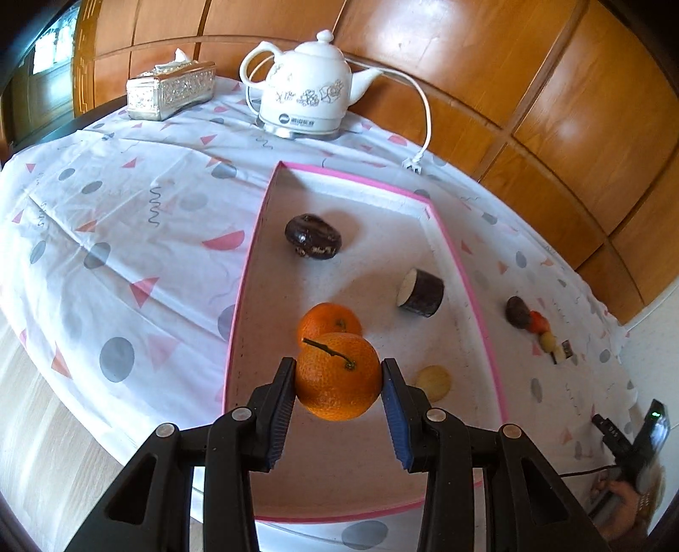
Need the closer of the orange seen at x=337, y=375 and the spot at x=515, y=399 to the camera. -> orange seen at x=337, y=375
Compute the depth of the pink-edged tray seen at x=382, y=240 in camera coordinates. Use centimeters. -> 25.8
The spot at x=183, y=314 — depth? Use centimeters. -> 15.5
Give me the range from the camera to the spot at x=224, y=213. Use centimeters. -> 22.2
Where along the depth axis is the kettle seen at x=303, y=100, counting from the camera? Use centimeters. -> 30.7
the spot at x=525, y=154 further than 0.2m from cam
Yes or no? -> Yes
